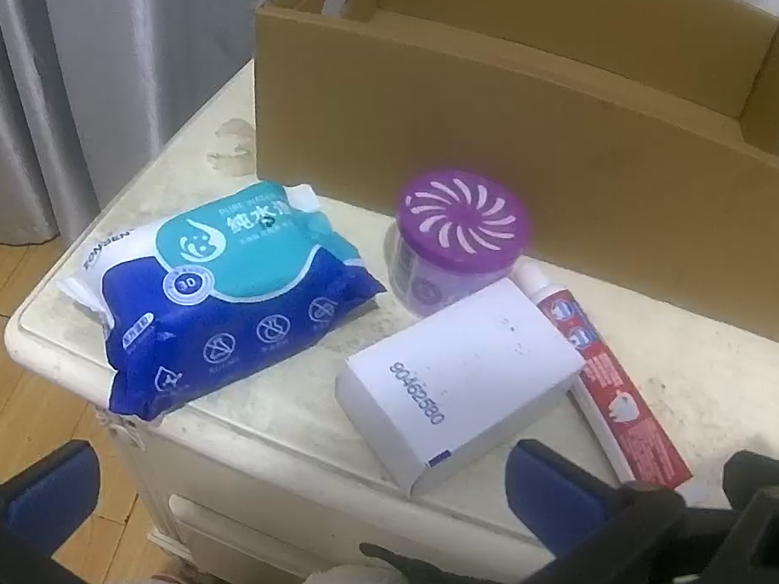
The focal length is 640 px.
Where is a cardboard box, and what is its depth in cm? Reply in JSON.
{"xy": [553, 161], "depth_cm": 31.5}
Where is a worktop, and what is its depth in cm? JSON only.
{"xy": [748, 391], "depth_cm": 31.8}
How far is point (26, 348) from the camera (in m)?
0.33
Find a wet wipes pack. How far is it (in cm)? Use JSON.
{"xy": [225, 297], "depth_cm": 28.1}
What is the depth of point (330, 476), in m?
0.29
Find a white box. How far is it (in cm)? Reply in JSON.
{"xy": [459, 382], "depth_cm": 28.0}
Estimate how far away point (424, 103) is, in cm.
31.9
